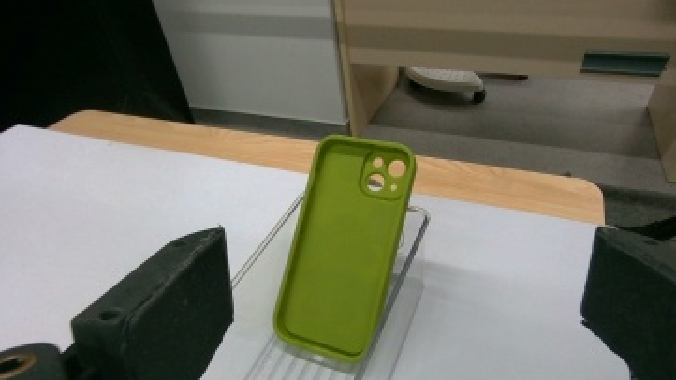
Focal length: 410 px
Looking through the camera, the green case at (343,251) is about 29 centimeters away.
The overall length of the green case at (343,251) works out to 15 centimeters.
